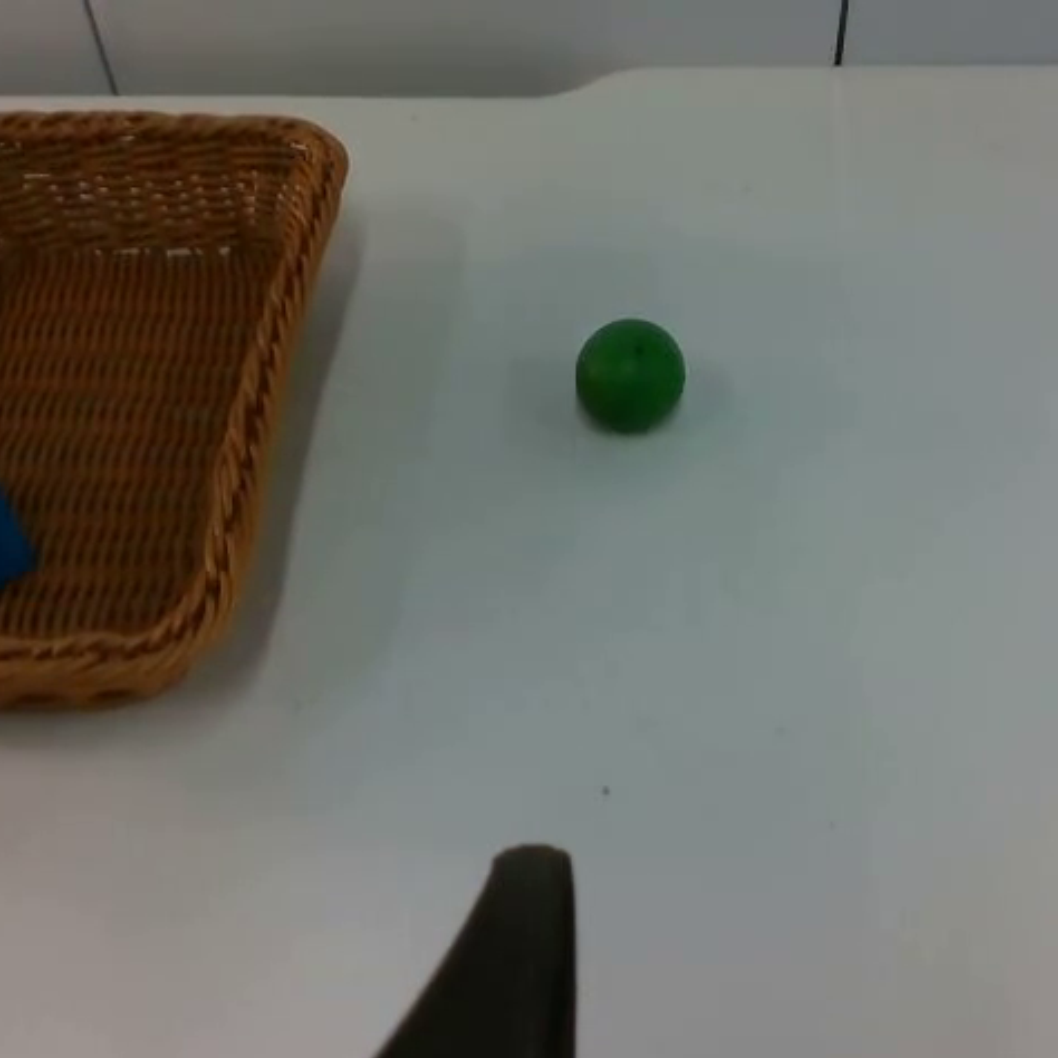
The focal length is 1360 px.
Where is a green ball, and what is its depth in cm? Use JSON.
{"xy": [628, 367], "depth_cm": 53.0}
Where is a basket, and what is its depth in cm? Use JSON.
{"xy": [101, 273], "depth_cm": 60.9}
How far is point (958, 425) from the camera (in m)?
0.55
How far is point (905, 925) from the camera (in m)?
0.41
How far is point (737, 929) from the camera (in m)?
0.41
